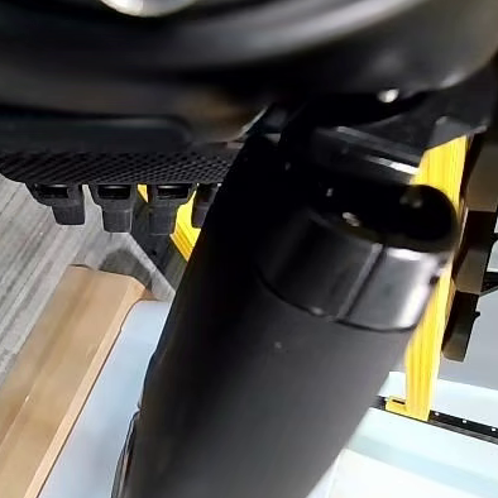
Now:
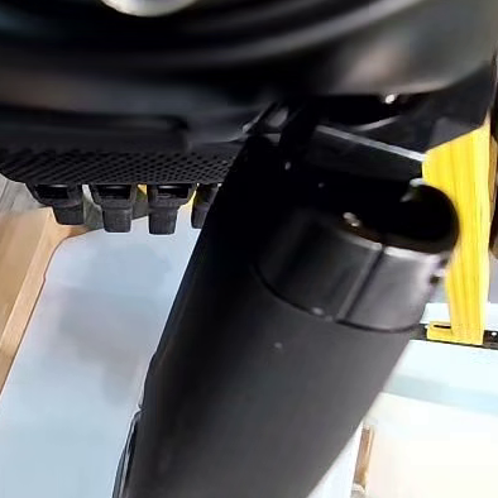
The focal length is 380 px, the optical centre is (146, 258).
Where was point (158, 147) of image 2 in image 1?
on the gripper
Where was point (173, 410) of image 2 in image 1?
on the gripper
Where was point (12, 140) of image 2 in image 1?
on the gripper
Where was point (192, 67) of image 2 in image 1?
on the gripper
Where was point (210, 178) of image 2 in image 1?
on the gripper
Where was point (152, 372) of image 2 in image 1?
on the gripper
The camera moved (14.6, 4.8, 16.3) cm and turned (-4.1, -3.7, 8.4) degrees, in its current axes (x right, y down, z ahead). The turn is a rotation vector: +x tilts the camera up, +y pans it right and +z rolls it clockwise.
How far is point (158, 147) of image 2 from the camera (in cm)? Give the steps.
Same point in image 1: it moves with the camera, so can't triangulate
Depth ≈ 6.3 cm
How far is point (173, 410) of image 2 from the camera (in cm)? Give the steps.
Same point in image 1: it moves with the camera, so can't triangulate
Depth ≈ 6.0 cm
